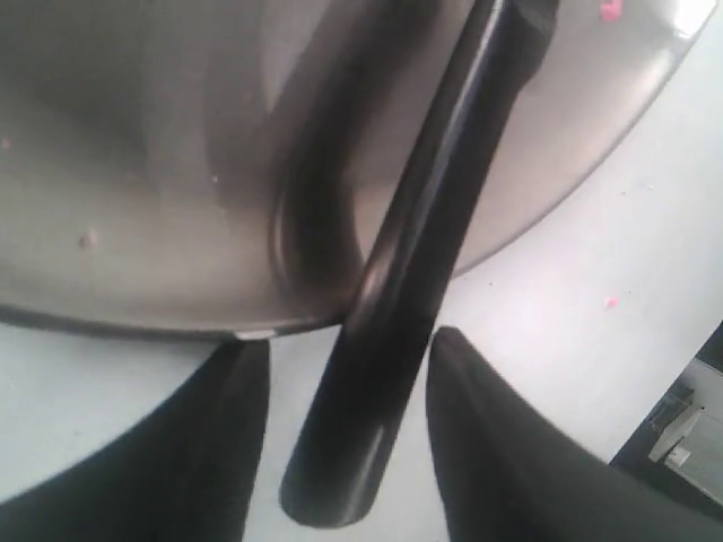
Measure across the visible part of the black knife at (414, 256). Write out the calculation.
Physical span ≈ 1.7 cm
Endpoints: (376, 242), (452, 271)
Span in pixels = √((452 − 376)² + (271 − 242)²) = 81 px
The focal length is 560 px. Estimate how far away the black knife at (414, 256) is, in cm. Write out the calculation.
Depth = focal length × physical span ÷ span in pixels = 560 × 1.7 ÷ 81 = 11.8 cm
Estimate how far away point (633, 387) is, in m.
0.342
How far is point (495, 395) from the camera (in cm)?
8.9
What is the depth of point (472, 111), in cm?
11.2
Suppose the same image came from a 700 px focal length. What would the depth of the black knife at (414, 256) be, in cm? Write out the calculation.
Depth = focal length × physical span ÷ span in pixels = 700 × 1.7 ÷ 81 = 14.7 cm
